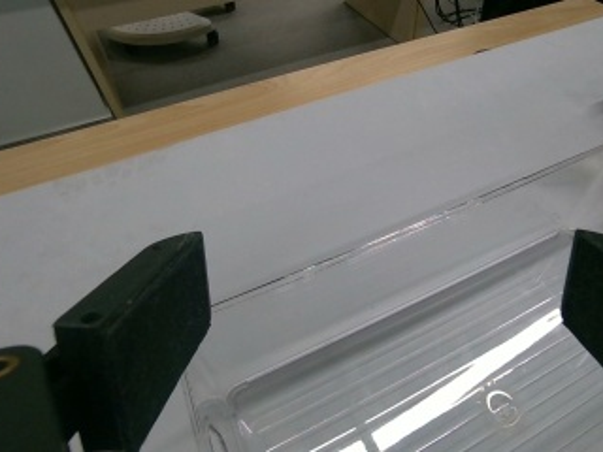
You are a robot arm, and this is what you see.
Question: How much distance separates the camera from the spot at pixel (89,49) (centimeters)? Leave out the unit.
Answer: 123.6

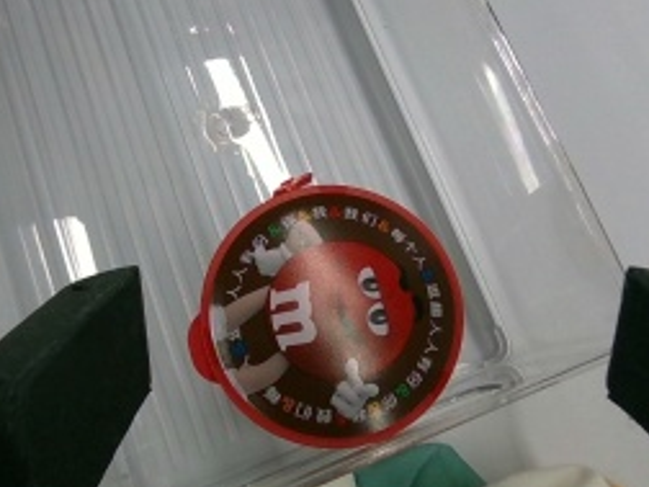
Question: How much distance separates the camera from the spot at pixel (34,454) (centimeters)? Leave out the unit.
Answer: 6.4

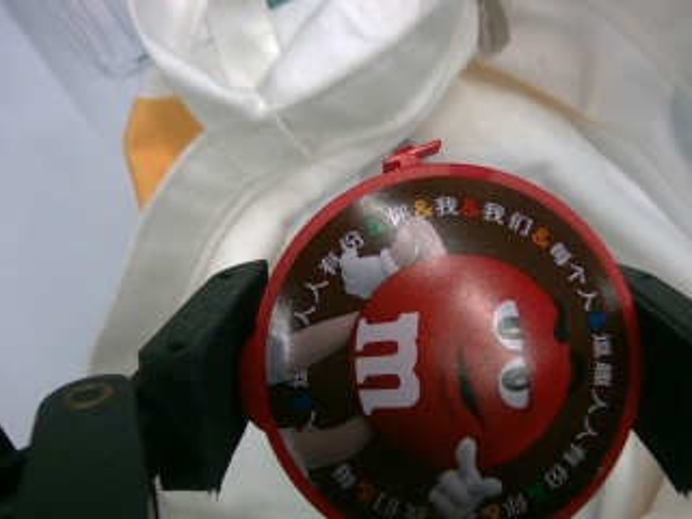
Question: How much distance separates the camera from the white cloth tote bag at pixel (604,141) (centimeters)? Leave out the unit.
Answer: 19.0

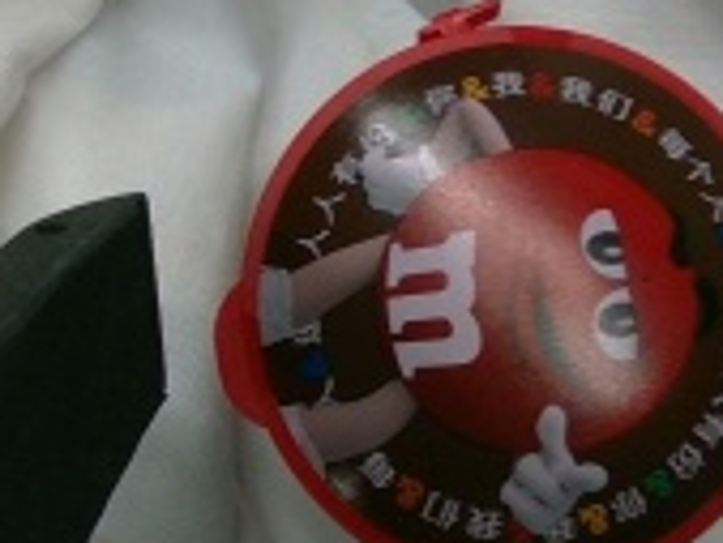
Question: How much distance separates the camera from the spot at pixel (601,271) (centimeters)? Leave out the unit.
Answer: 10.1

